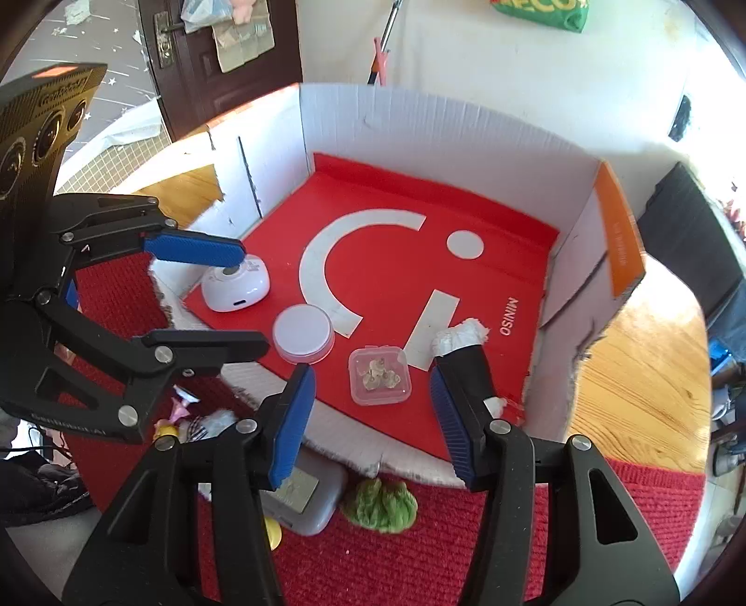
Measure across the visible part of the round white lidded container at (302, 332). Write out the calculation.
True size ≈ 3.9 cm
Opposite edges: (272, 333), (335, 333)
Size in pixels = 335 − 272 = 63 px
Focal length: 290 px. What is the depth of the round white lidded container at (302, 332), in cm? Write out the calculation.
Depth = focal length × true size / size in pixels = 290 × 3.9 / 63 = 18.0 cm
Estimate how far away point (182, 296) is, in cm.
19.5
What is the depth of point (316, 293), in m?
0.199
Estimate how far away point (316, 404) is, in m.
0.160
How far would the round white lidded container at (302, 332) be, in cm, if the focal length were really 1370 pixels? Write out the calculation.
Depth = focal length × true size / size in pixels = 1370 × 3.9 / 63 = 84.8 cm
